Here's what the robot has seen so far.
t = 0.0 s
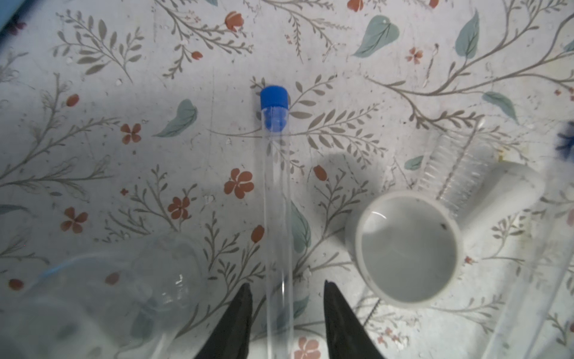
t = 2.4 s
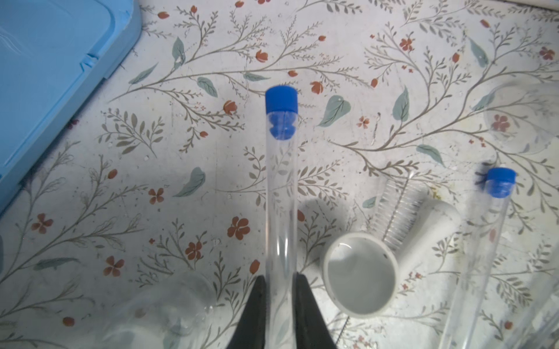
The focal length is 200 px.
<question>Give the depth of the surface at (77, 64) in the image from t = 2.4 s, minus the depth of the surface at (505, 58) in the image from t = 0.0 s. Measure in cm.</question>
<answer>3 centimeters</answer>
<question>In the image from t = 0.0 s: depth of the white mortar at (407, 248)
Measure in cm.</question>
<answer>10 centimeters</answer>
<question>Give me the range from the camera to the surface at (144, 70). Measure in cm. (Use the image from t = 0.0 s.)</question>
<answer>12 centimeters</answer>
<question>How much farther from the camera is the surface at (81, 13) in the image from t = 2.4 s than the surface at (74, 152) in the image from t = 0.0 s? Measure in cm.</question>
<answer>5 centimeters</answer>
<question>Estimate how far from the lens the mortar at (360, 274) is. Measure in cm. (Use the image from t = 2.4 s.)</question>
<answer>14 centimeters</answer>
